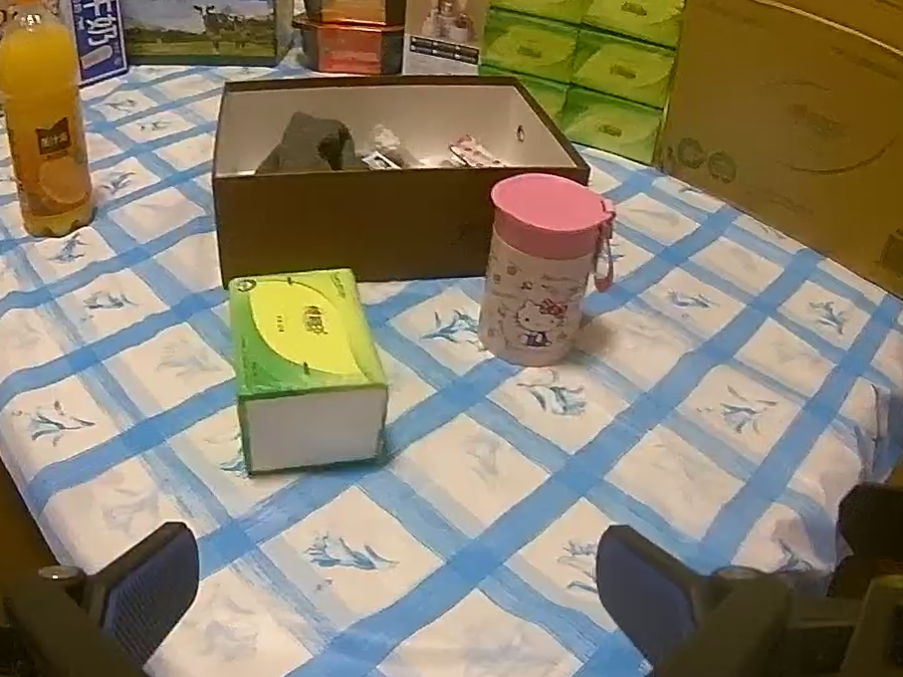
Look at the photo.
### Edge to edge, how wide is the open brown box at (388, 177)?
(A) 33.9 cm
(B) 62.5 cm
A

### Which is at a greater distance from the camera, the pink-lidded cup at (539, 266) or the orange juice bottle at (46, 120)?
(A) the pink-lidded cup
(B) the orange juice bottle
B

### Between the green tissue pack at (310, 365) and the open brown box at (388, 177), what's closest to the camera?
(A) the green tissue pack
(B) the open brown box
A

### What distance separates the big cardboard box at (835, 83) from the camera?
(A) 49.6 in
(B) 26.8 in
B

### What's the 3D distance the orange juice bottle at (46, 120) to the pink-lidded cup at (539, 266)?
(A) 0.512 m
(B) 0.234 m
A

